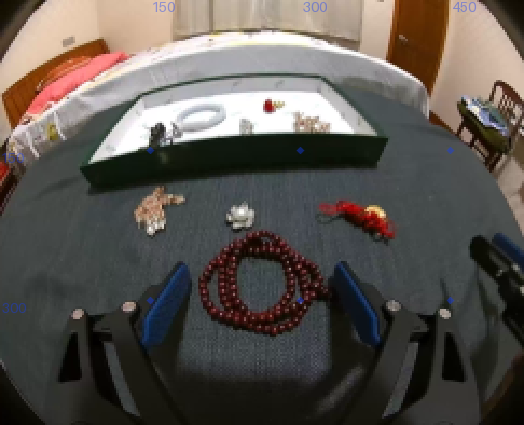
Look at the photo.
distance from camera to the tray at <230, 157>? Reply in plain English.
17.0 centimetres from the camera.
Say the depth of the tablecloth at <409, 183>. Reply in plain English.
I'd say 17.5 centimetres.
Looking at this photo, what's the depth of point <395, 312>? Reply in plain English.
It's 6.2 centimetres away.
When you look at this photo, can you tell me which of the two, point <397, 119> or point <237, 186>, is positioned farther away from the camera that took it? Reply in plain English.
Looks like point <397, 119>.
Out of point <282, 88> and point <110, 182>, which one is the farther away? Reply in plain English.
It's point <282, 88>.
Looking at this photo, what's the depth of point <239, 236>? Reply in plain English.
Close to 14.0 centimetres.
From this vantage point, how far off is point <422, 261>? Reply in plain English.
The camera is 12.2 centimetres from point <422, 261>.
